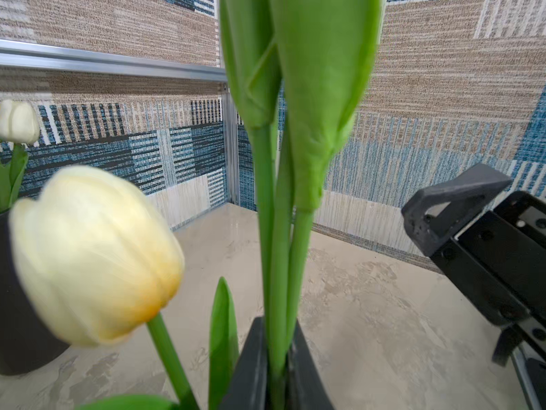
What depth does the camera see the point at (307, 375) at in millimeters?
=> 67
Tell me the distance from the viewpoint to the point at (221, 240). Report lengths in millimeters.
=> 610
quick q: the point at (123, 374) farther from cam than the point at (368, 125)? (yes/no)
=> No.
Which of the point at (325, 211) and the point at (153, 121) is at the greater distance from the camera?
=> point at (325, 211)
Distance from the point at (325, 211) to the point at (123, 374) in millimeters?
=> 557
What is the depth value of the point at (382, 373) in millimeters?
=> 336
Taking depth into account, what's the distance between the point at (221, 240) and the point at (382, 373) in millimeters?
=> 425
